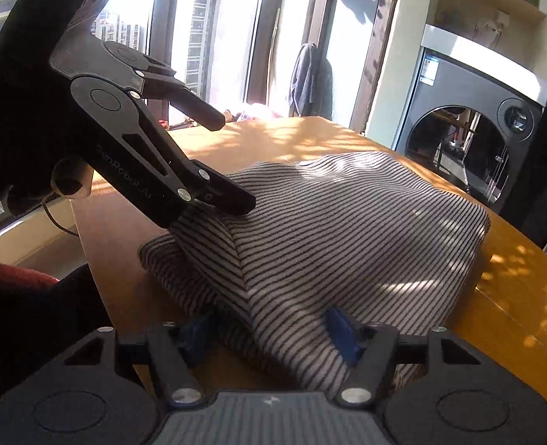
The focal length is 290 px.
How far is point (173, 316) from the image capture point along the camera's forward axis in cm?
16.3

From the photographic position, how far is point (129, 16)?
0.78 meters

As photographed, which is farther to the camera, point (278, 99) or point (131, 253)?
point (278, 99)

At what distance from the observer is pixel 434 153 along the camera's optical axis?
3.833ft

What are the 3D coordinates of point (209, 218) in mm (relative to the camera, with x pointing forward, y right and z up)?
(158, -36, 2)

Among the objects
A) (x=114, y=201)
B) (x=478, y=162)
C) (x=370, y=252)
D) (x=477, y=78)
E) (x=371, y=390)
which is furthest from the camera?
(x=478, y=162)

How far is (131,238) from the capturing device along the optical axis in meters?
0.21

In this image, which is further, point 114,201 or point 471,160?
point 471,160

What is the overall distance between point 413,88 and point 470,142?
35.4 centimetres

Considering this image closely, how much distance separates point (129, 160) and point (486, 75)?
1.40 m

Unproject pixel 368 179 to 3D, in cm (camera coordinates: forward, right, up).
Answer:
(27.6, 9.5, 4.4)

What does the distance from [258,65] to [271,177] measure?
1.50 metres

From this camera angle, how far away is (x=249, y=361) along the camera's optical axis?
14.4cm

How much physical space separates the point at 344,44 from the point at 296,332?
60.06 inches

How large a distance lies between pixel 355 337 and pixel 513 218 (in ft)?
4.84

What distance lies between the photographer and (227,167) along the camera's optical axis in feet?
1.13

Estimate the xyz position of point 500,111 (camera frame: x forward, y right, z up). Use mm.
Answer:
(891, 977, 506)

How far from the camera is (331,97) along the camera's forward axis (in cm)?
143.1

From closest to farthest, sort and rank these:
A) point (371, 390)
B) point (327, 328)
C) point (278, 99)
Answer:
point (371, 390)
point (327, 328)
point (278, 99)

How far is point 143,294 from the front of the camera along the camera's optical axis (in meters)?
0.17

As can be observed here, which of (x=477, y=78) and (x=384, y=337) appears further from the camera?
(x=477, y=78)

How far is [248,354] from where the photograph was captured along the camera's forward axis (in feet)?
0.46

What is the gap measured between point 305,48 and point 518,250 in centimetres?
136.2
